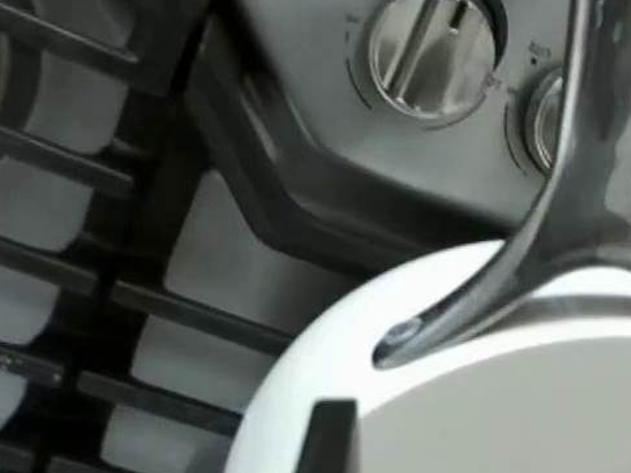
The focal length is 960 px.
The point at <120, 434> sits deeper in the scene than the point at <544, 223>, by 13.5 cm.
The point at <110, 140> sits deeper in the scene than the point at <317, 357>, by 8.7 cm.
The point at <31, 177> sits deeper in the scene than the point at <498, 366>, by 14.4 cm.
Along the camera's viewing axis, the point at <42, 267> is 32.2 cm out.
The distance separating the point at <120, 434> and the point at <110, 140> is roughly 10.7 cm.
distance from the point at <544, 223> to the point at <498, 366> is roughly 3.7 cm
